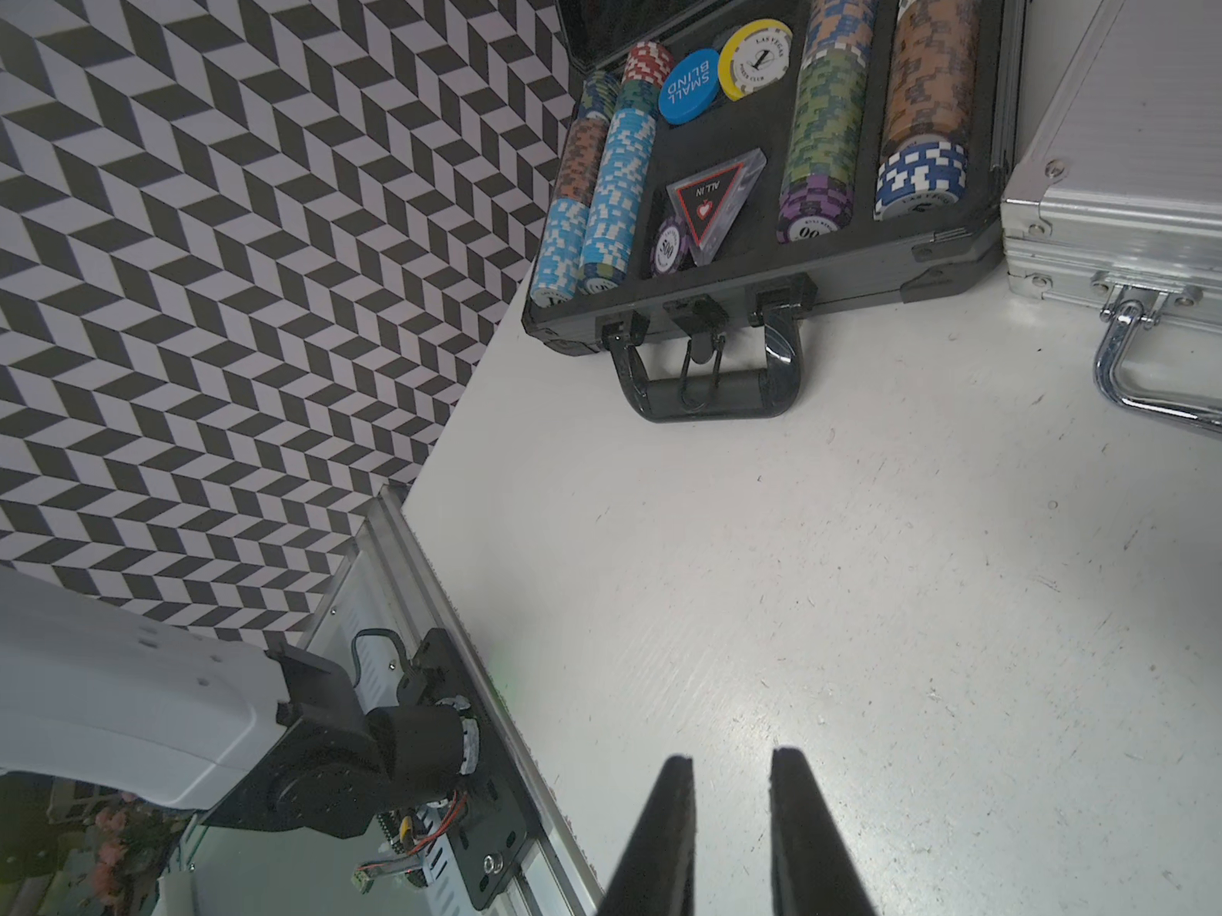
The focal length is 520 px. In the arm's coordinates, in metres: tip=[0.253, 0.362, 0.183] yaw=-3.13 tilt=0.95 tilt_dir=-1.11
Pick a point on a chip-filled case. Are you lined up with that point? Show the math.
Chip-filled case: pixel (867, 269)
Spot straight below the gripper: (893, 722)
Gap right in the image ≈ 0.020 m, after correcting for the viewing angle (in raw pixels, the point is left of the landing spot)
Gap up in the image ≈ 0.197 m
Image right, in the arm's axes = (cos(yaw), sin(yaw)) = (cos(-3.13), sin(-3.13)) = (-1.000, -0.012)
Image up, in the arm's axes = (-sin(yaw), cos(yaw)) = (0.012, -1.000)
Move = gap right × image right + gap up × image up = 0.020 × (-1.000, -0.012) + 0.197 × (0.012, -1.000) = (-0.018, -0.197) m
Target = tip + move = (0.253, 0.362) + (-0.018, -0.197) = (0.235, 0.165) m
Distance to move = √((-0.018)² + (-0.197)²) = 0.198 m
Lined up (within 0.02 m)? 0.198 ≥ 0.02, so no
